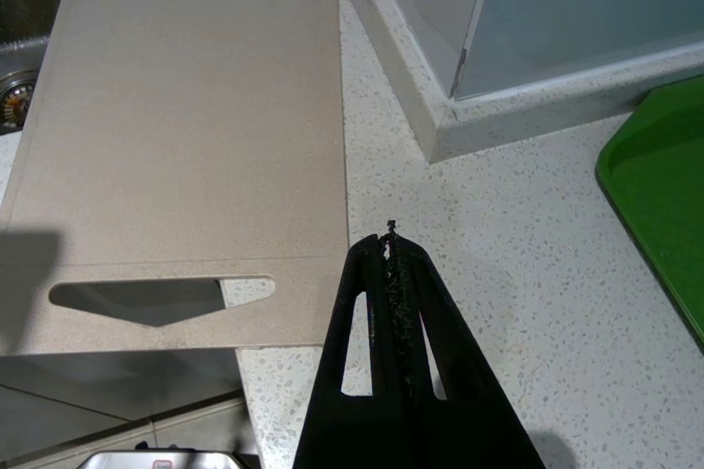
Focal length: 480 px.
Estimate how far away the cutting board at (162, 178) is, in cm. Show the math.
Actual span ~ 25.1 cm
Endpoints: (10, 178), (344, 178)
Span in the image = 344 - 10 = 334 px
Distance from the camera = focal length * actual span / span in the image = 480 * 25.1 / 334 = 36.1 cm
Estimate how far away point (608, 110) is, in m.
0.359
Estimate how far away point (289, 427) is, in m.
0.285
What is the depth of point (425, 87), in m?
0.333
